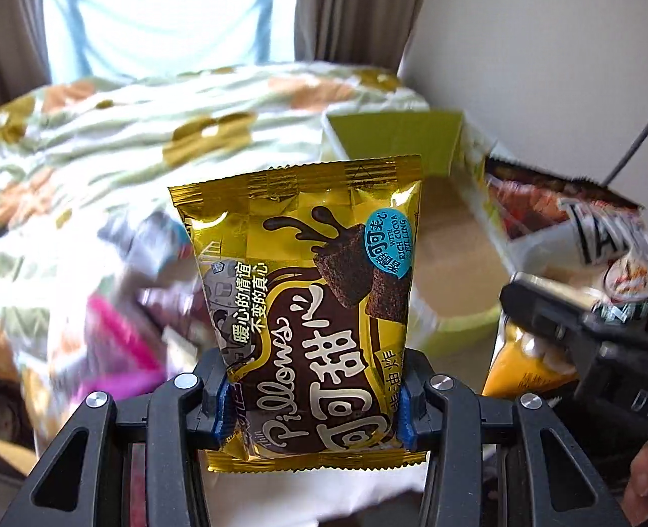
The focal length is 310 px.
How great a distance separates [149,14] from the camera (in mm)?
918

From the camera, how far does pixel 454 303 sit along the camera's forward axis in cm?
37.9

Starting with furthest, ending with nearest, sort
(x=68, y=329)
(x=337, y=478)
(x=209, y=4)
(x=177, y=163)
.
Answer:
(x=209, y=4) > (x=177, y=163) > (x=68, y=329) > (x=337, y=478)

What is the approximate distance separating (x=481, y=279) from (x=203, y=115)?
2.870 feet

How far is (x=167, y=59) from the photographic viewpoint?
1.136m

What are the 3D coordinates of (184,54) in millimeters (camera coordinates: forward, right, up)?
(1152, -676, 1006)

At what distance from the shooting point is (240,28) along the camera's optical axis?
3.788 ft

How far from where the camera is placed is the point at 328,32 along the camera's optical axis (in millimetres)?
1158

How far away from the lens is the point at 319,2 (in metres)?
1.012

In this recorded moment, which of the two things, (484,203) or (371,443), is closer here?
(371,443)

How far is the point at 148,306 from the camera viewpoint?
25.7cm

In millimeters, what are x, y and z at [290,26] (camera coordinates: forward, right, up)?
(1227, -163, 1180)

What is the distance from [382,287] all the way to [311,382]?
3.3 cm

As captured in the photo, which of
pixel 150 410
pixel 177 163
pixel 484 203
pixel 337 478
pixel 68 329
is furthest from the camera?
pixel 177 163

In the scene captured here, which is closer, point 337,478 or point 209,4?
point 337,478

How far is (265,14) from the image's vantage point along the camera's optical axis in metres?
1.139

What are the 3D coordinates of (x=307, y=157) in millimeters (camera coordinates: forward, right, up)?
(796, -44, 281)

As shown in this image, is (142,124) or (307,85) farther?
(307,85)

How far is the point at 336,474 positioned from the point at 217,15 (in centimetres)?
166.9

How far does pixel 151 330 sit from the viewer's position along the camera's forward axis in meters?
0.266

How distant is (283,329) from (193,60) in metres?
1.627

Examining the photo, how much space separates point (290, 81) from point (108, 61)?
3.238 ft

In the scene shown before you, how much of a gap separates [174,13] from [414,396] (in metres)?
1.643
